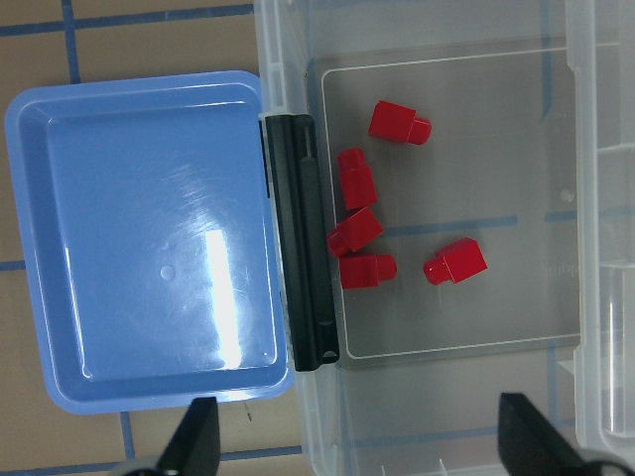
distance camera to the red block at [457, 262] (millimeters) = 460
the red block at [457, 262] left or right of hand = right
